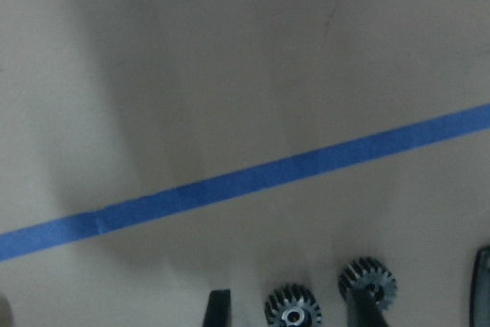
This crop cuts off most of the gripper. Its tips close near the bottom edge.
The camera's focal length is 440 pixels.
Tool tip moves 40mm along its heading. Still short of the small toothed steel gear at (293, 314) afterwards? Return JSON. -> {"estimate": false}
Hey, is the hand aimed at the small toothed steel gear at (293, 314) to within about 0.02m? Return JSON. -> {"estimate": true}
